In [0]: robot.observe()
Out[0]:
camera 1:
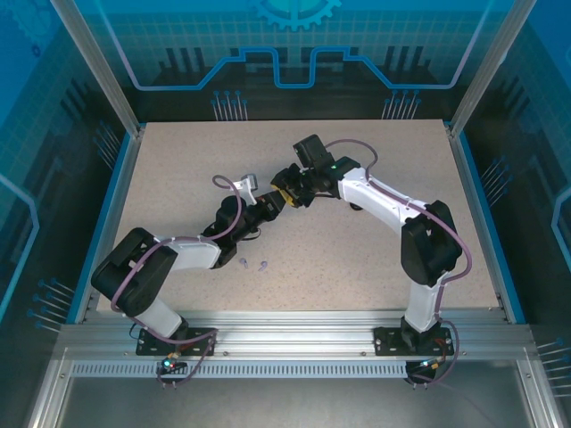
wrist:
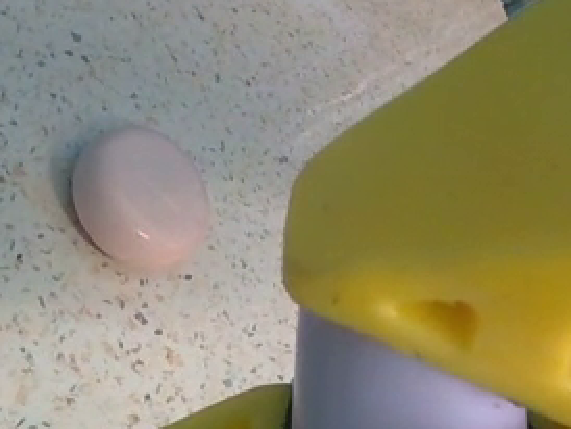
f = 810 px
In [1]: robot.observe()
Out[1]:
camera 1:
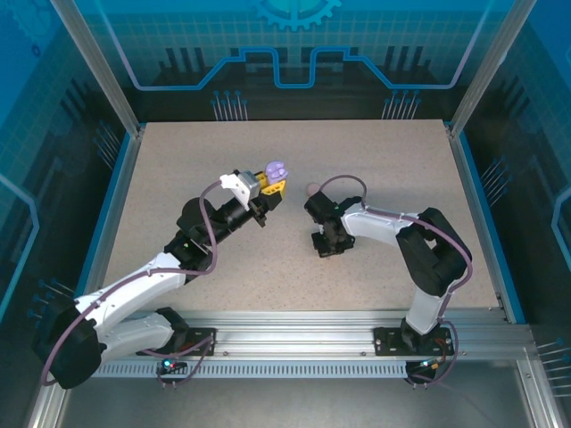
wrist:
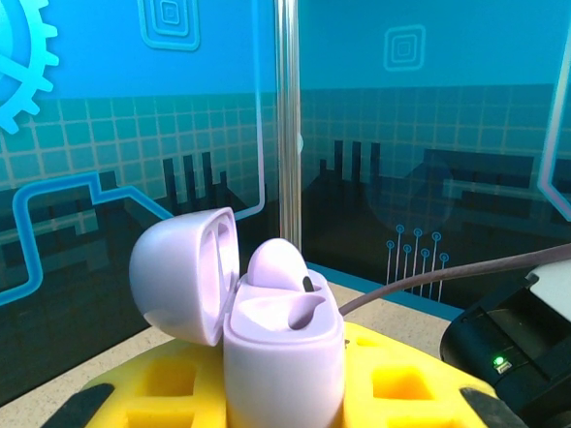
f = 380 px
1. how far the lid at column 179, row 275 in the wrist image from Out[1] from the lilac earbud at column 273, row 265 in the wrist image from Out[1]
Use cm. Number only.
2.6
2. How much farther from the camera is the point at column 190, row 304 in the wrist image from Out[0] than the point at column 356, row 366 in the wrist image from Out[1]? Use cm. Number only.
22.6
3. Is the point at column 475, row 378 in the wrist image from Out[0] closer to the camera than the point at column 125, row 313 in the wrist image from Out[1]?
yep
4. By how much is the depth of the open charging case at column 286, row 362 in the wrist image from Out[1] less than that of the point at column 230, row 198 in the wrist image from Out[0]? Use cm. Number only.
27.9
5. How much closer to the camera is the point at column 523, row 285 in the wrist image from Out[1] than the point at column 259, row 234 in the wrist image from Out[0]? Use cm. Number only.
13.2
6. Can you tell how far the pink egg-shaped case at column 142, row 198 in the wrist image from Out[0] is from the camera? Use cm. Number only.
26.7
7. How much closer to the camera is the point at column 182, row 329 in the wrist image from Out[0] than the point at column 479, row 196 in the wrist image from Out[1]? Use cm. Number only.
37.5
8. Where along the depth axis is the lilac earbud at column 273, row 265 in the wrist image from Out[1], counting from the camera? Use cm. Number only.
8.0
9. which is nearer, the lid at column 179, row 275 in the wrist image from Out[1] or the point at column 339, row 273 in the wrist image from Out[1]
lid at column 179, row 275 in the wrist image from Out[1]
